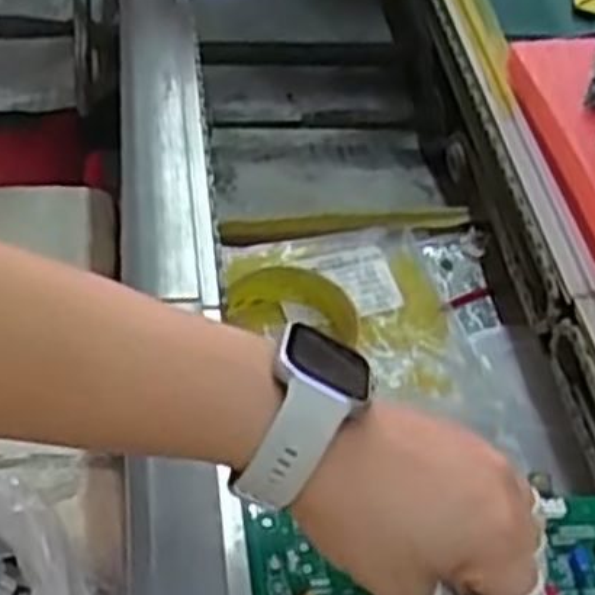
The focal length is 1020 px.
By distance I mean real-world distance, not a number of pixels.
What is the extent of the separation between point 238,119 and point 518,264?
0.244 meters

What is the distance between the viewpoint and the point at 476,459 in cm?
38.2

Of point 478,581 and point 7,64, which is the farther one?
point 7,64

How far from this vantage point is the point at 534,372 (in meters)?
0.633

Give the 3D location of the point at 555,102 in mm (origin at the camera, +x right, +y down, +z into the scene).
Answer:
(158, -121, 633)

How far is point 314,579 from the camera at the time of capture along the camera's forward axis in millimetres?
442

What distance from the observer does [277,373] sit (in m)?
0.362

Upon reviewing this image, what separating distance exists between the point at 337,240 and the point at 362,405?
0.322 metres

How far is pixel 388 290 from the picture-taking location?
0.646 meters

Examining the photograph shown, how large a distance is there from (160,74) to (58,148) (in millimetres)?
598

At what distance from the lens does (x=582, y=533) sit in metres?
0.471

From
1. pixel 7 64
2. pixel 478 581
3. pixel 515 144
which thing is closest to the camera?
pixel 478 581

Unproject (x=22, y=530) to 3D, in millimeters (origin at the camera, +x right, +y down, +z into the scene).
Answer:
(-145, 122, 543)

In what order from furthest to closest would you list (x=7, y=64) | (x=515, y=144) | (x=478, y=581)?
(x=7, y=64) > (x=515, y=144) > (x=478, y=581)

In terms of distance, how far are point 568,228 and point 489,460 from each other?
242 millimetres

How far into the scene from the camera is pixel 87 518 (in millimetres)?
699

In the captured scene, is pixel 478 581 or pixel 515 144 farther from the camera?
pixel 515 144

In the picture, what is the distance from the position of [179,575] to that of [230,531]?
2.8 centimetres

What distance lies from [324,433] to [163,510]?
117 mm

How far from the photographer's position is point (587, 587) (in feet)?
1.491

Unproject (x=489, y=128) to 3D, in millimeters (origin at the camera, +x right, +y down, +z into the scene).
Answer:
(126, -112, 675)

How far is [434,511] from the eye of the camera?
0.365 meters
